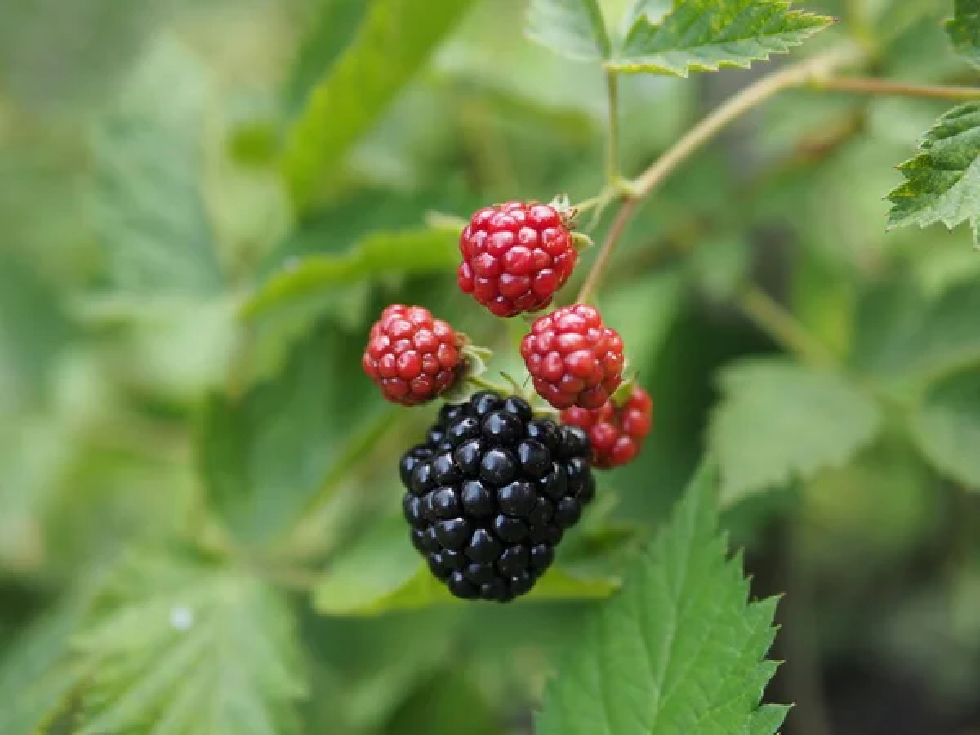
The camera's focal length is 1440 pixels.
Width of the ripe black blackberry at (494, 495) greater than 3 cm? True or false?
false

How broad is the berry cluster at (495, 436)? Reply in plain English.
Around 2.9 cm across.

What's the overall length of the berry cluster at (495, 436)? Reply in plain English.
I'd put the berry cluster at (495, 436) at 4.2 cm.

width of the blackberry stem at (708, 134)? Reply in plain English.
Just about 0.2 cm.

Estimate the distance from the camera to the blackberry stem at (708, 134). Reply in plain English.
About 17.1 cm.

